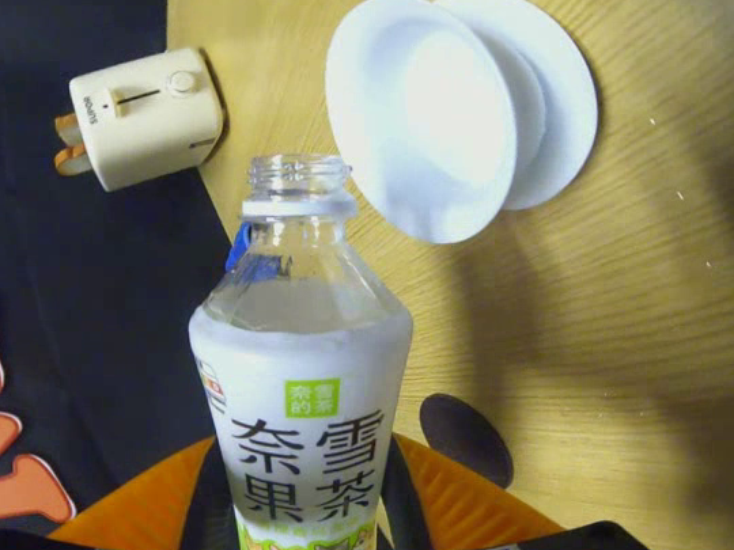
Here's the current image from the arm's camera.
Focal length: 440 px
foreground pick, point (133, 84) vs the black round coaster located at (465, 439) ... the black round coaster located at (465, 439)
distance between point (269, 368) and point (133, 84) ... 0.44 m
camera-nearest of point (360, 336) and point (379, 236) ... point (360, 336)
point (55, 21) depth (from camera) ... 0.43 m
